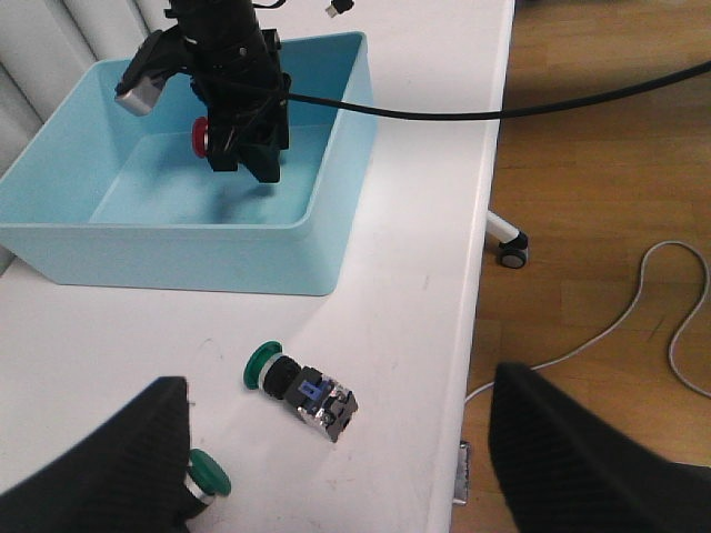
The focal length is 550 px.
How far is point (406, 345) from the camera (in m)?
0.383
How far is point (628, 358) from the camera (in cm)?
117.3
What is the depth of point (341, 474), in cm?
33.8
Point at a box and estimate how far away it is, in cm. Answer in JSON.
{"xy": [109, 200], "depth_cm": 56.8}
